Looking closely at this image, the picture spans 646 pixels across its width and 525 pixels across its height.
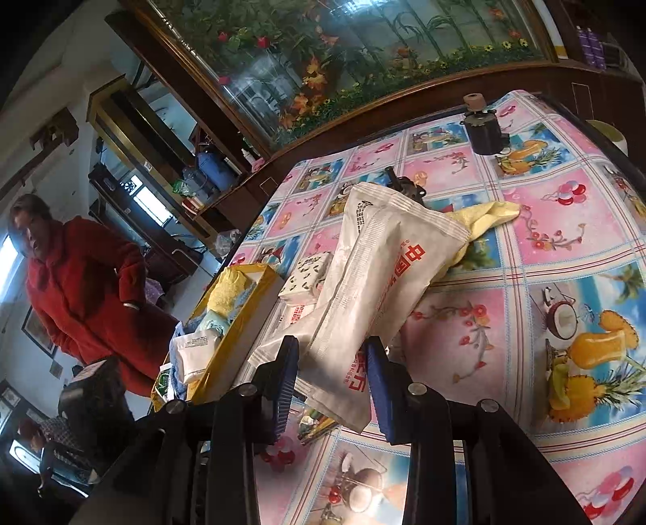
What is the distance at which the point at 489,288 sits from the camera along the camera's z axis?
0.188 m

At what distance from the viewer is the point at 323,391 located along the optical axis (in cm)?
11.9

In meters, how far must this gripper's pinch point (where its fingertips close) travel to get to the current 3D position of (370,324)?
0.030

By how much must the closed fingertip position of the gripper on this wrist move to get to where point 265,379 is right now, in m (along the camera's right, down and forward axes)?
(-0.025, 0.001, -0.045)

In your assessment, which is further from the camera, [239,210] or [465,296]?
[239,210]

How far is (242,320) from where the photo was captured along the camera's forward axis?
0.310 meters

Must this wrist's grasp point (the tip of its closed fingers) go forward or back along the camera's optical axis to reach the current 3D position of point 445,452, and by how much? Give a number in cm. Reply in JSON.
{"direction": "back", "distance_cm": 8.4}

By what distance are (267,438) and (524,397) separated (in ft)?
0.555

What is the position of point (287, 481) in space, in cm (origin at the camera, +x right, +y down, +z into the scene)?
(-3.9, 18.8, 17.0)

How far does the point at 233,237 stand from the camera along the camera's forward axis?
197.3 centimetres

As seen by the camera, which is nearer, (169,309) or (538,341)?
(538,341)

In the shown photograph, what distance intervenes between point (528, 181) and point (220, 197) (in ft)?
5.987

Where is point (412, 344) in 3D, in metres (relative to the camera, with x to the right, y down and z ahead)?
(0.072, 0.057, 0.203)

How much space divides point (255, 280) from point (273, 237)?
131 mm

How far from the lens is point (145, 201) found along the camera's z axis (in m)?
3.647

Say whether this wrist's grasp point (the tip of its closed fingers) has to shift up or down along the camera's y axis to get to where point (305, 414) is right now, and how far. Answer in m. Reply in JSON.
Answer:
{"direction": "down", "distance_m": 0.095}

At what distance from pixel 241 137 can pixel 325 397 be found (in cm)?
186.8

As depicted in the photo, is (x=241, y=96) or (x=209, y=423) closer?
(x=209, y=423)

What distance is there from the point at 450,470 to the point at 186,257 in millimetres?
4187

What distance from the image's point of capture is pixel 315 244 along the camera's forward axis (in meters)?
0.393

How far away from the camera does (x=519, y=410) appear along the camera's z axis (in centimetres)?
11.6

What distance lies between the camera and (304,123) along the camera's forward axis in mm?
1249

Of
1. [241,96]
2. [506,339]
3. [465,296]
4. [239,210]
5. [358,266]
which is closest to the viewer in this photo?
[358,266]

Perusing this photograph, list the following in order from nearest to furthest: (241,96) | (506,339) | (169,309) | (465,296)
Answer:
1. (506,339)
2. (465,296)
3. (241,96)
4. (169,309)

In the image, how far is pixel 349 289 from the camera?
0.113 meters

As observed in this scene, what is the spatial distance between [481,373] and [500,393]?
0.077ft

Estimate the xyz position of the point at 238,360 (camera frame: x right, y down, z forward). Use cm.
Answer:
(-12.2, 11.0, 30.4)
